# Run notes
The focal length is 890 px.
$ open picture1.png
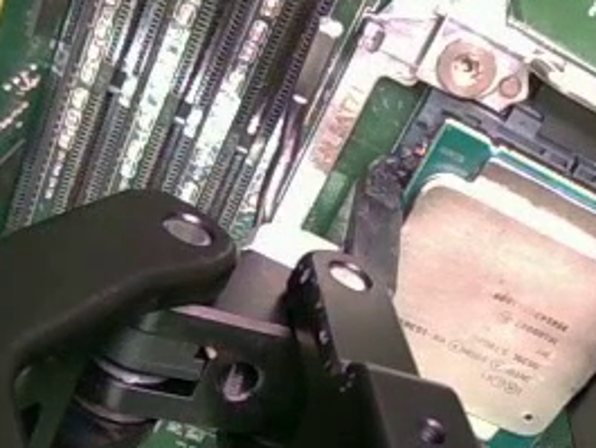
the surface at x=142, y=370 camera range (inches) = 4.2
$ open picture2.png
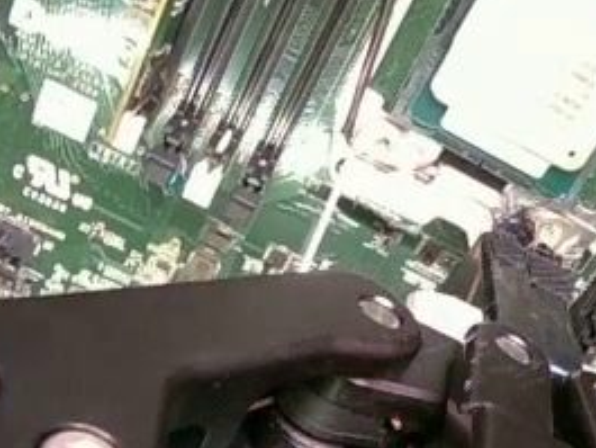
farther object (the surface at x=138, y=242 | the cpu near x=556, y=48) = surface at x=138, y=242
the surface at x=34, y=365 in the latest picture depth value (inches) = 3.1
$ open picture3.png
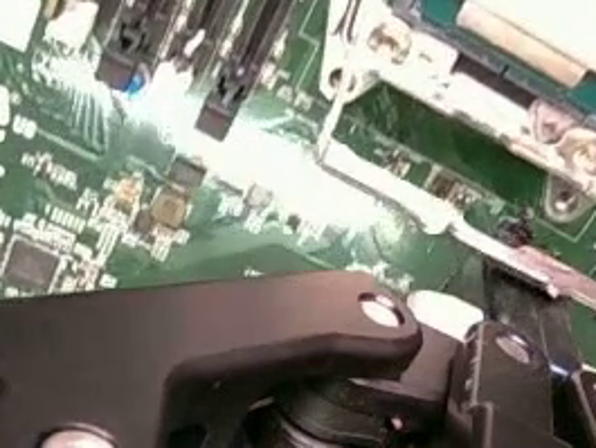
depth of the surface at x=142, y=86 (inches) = 7.4
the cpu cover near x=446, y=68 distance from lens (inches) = 7.2
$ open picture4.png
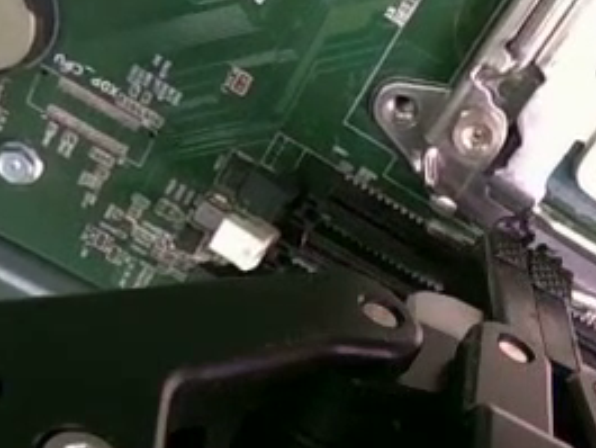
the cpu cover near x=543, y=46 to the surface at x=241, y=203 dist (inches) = 2.1
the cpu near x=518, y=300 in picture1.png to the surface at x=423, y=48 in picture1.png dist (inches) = 1.6
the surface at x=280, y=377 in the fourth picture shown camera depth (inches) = 3.9
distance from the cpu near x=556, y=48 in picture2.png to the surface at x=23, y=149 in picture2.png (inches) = 5.3
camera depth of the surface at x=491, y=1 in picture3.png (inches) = 6.9
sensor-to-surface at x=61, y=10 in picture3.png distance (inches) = 6.6
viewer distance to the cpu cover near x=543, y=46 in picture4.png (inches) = 5.5
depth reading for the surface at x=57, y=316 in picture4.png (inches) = 3.6
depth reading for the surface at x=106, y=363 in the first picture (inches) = 4.1
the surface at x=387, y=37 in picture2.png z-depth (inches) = 8.3
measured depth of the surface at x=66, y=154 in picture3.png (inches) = 8.2
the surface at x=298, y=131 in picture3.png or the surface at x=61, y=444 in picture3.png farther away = surface at x=298, y=131 in picture3.png
